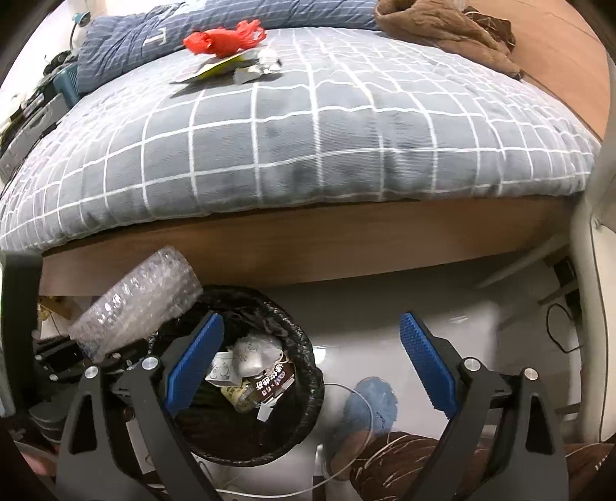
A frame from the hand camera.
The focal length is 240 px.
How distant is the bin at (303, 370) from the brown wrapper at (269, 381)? 15.6 cm
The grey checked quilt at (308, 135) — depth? 15.6 cm
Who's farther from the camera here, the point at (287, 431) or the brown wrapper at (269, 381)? the brown wrapper at (269, 381)
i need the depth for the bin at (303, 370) 29.5 cm
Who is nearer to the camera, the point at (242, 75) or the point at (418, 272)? the point at (242, 75)
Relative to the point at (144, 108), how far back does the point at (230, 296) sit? 17.7 cm
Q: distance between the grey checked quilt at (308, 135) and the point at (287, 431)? 35.3 cm
